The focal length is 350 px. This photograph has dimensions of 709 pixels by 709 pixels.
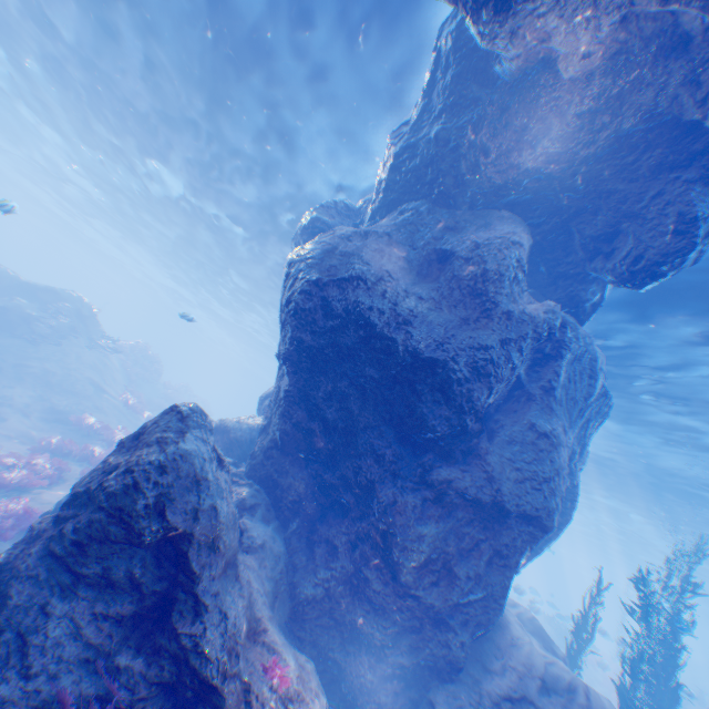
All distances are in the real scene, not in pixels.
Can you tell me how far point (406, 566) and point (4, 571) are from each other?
575 cm

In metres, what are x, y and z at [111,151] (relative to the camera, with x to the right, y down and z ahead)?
(-14.70, -12.29, 21.44)

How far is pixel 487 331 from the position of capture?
6.82 metres

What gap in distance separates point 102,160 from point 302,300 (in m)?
25.4

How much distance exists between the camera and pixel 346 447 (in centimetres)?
714

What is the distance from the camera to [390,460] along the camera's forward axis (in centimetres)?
683

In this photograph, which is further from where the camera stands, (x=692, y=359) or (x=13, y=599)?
(x=692, y=359)

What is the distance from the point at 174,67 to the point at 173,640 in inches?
658

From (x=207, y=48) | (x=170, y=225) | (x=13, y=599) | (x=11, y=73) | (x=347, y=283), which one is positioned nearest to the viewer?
(x=13, y=599)

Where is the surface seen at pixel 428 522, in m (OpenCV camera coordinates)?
(1.31, 2.97, 6.28)

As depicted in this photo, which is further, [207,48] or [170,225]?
[170,225]

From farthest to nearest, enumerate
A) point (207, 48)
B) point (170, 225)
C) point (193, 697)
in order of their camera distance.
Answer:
point (170, 225)
point (207, 48)
point (193, 697)

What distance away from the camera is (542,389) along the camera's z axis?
7527 millimetres

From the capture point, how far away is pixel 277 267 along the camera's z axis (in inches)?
914

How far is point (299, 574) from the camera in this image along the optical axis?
6.95 metres

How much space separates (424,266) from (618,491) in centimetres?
2709

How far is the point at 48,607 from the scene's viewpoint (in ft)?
13.5

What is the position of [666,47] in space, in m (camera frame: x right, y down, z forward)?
(4.36, -4.30, 4.95)

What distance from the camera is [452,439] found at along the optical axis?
6.75 metres

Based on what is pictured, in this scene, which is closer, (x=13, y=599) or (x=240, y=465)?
(x=13, y=599)

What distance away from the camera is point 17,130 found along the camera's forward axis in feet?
88.6

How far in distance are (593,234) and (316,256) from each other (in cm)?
575

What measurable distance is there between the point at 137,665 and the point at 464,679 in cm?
558
